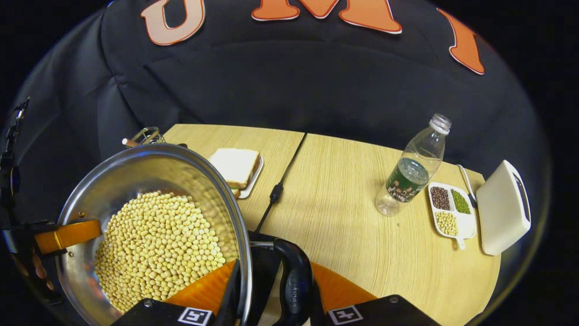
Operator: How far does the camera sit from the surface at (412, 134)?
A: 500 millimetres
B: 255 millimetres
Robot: A
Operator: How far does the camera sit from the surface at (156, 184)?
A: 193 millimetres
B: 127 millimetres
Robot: A
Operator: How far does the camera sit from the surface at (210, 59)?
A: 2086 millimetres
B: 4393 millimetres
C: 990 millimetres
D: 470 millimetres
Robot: D
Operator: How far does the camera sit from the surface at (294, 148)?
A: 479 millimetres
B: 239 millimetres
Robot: A
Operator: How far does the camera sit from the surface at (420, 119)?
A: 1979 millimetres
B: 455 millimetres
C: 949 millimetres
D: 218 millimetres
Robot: B
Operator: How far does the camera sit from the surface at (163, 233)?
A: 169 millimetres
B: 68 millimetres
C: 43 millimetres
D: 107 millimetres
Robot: A
